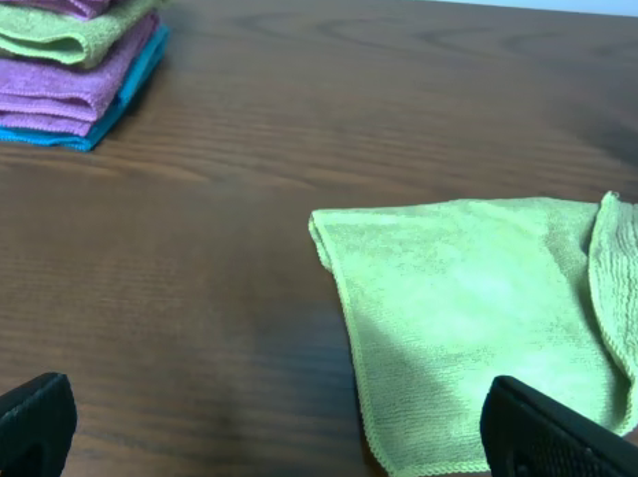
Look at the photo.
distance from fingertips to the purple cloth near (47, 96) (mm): 288
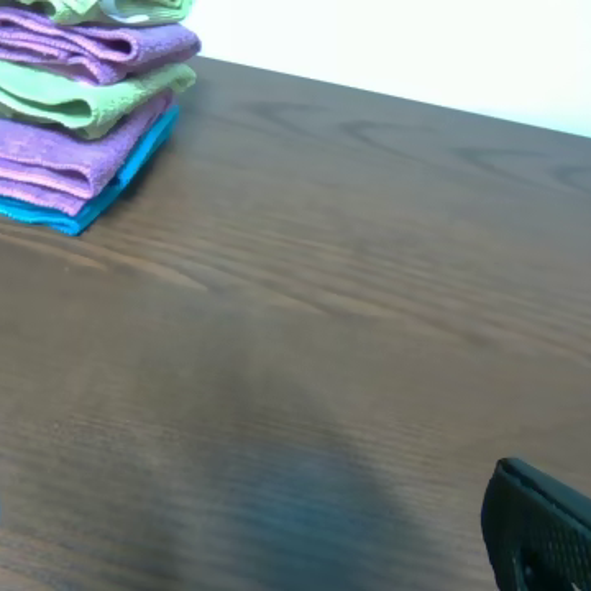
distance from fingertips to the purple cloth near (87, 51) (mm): 295
